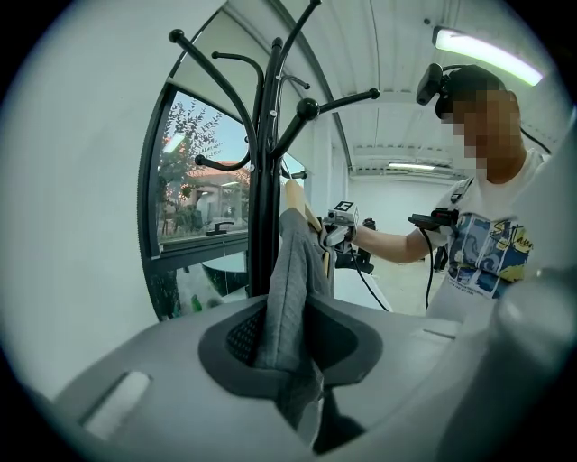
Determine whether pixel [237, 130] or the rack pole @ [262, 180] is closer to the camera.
The rack pole @ [262, 180] is in front.
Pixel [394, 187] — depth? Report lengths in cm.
The camera is 337.3 cm from pixel [394, 187].
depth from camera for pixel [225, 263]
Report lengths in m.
About 0.979 m from the camera.
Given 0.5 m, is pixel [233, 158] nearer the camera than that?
no
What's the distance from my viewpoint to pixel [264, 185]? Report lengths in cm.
About 20.9 cm.
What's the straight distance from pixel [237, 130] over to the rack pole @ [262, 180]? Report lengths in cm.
Estimated: 78.1 cm.
